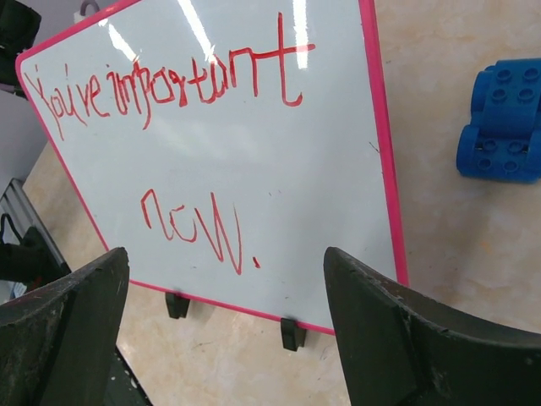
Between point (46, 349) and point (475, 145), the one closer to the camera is point (46, 349).
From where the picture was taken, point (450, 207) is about 12.5 inches away.
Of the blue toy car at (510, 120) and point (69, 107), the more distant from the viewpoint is point (69, 107).
